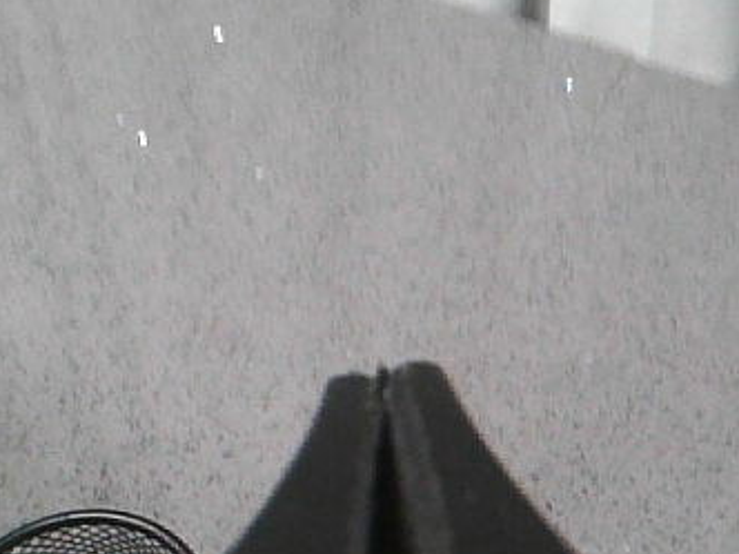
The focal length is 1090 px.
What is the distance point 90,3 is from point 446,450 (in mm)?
673

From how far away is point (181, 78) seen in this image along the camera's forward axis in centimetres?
65.8

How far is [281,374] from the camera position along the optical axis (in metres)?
0.514

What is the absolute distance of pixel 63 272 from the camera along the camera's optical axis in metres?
0.555

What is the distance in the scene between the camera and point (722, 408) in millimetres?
501

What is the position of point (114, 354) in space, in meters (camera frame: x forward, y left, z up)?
(0.521, 0.119, -0.036)

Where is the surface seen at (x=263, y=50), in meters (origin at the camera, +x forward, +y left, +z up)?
(0.678, 0.067, 0.143)

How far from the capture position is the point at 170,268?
55.7cm

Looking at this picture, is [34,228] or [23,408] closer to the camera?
[23,408]

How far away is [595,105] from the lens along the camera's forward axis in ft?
2.107

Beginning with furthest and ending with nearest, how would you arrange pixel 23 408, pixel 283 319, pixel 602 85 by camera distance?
pixel 602 85 > pixel 283 319 > pixel 23 408

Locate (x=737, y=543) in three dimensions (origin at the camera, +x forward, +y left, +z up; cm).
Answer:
(45.8, -15.0, -10.8)

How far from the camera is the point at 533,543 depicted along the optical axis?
80 mm

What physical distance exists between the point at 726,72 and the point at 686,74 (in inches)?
1.20

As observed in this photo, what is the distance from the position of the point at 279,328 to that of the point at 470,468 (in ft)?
1.454

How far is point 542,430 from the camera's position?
1.619ft

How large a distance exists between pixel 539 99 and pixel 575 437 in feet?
0.769

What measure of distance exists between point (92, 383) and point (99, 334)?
0.092 feet

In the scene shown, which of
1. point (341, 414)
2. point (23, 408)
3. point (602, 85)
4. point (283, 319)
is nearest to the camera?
point (341, 414)

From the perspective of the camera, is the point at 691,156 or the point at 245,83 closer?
the point at 691,156

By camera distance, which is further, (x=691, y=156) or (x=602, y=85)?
(x=602, y=85)

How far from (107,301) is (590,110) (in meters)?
0.298

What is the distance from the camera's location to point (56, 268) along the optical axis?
0.557 meters
